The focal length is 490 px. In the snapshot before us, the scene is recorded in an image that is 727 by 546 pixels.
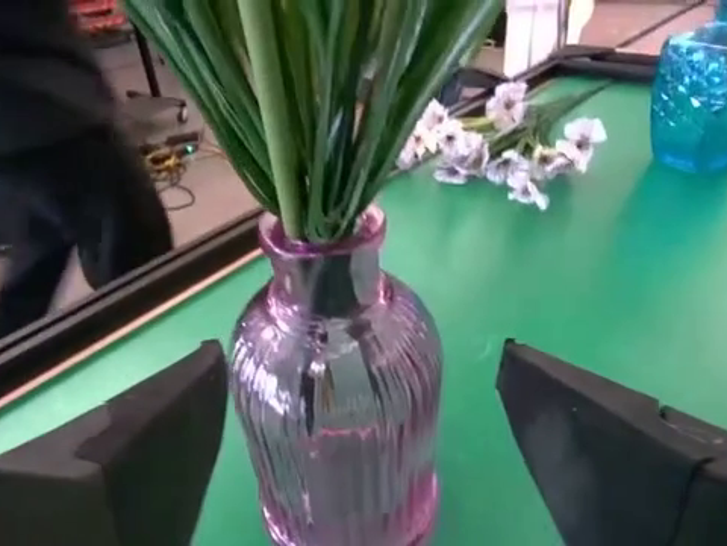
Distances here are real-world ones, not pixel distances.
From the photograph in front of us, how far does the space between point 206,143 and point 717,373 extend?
287.2cm

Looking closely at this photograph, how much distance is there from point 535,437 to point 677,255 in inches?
10.76

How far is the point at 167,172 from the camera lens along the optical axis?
2.486 metres

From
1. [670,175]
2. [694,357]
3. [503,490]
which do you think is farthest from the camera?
[670,175]

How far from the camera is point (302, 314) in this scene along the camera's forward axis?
115 millimetres

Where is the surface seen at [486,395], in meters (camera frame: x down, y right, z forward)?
(0.056, 0.056, 0.231)

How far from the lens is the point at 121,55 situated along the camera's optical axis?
3860 millimetres

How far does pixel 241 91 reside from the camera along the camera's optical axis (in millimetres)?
85

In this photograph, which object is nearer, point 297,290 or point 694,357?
point 297,290

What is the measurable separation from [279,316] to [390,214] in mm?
258

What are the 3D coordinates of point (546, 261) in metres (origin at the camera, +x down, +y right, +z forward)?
(-0.007, 0.112, 0.314)

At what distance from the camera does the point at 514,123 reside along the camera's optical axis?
1.380ft

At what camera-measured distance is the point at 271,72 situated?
7.8 centimetres

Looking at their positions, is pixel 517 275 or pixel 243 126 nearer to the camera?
pixel 243 126

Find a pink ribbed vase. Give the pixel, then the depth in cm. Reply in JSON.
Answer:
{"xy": [335, 410], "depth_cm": 11.7}

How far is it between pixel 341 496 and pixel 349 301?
0.185 feet

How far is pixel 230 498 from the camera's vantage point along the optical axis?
19.1 centimetres

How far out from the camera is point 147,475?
65mm
